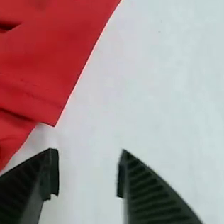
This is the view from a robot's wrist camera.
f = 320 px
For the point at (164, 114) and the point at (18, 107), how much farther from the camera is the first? 4.7 centimeters.
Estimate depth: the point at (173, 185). 17.5 centimeters.
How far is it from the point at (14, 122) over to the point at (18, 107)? 0.9 centimeters.
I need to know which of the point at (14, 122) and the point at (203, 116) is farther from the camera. The point at (203, 116).
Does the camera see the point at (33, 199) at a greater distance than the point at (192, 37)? No.
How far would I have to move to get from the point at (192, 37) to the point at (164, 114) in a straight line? 6.2 centimeters.
